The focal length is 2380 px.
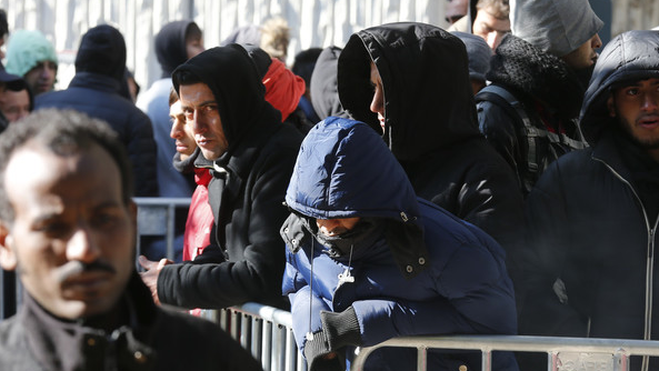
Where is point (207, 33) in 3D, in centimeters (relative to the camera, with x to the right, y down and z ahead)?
(-109, -135, 2116)

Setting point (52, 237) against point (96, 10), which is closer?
point (52, 237)

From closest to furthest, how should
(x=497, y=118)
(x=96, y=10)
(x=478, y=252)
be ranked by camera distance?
(x=478, y=252), (x=497, y=118), (x=96, y=10)

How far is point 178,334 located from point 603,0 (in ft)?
21.0

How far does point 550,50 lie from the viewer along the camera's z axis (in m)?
8.94

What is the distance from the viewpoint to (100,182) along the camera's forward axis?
13.1 feet

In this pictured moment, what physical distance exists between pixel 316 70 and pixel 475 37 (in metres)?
2.18

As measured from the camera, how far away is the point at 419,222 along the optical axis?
21.6 ft

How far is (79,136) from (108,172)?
8 cm

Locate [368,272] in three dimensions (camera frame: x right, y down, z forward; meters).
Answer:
(0.11, 0.25, 6.81)

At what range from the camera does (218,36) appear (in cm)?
2111

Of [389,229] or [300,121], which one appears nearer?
[389,229]

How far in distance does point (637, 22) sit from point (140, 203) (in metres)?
9.34

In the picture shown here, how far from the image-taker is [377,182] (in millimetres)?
6608

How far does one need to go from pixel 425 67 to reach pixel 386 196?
53.6 inches

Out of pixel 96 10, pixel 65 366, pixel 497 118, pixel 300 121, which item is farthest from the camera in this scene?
pixel 96 10

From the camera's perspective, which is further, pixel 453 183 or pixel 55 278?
pixel 453 183

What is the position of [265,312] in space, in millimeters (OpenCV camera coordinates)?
(-211, 417, 7791)

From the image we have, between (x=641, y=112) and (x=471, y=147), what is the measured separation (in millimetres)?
571

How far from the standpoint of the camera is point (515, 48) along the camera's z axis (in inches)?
341

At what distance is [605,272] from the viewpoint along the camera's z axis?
24.2ft

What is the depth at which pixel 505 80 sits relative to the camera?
8.56 m

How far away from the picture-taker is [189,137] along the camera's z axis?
963 cm
